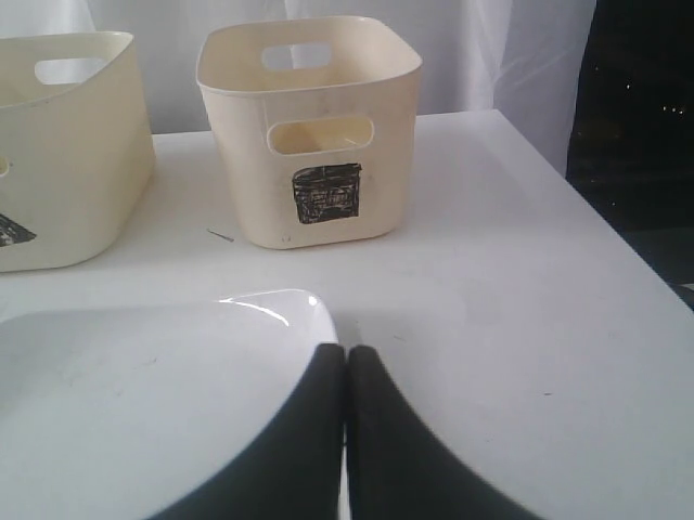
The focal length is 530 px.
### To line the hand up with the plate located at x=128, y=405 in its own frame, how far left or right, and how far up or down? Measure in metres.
Left 0.131 meters and down 0.141 meters.

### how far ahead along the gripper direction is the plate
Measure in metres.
0.173 meters.

